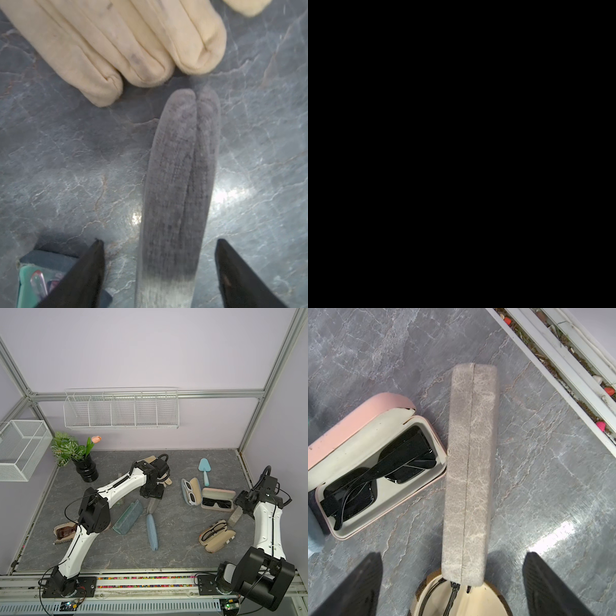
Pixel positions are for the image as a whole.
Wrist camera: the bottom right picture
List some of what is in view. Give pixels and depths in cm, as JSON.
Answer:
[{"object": "beige case", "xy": [469, 467], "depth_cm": 15.6}]

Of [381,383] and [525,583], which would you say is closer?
[525,583]

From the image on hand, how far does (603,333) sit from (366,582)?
27.1 centimetres

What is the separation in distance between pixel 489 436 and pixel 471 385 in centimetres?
3.8

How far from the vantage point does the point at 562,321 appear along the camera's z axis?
0.223 m

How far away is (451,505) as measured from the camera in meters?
0.160

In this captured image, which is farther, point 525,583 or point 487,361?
point 487,361

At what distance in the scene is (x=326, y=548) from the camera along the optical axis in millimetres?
261

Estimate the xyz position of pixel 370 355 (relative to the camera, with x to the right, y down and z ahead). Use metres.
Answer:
(-0.109, -0.117, 0.231)

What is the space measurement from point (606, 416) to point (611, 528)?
0.326 ft

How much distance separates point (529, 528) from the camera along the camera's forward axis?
220 mm

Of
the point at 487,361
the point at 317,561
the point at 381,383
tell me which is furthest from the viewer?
the point at 317,561

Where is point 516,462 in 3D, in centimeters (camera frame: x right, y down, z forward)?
(5.5, 0.0, 21.6)

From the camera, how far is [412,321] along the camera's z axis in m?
0.220

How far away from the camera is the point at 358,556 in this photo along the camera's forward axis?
0.254 m

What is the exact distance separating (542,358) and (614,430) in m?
0.095

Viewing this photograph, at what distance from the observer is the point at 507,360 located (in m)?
0.208

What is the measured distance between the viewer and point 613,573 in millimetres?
212
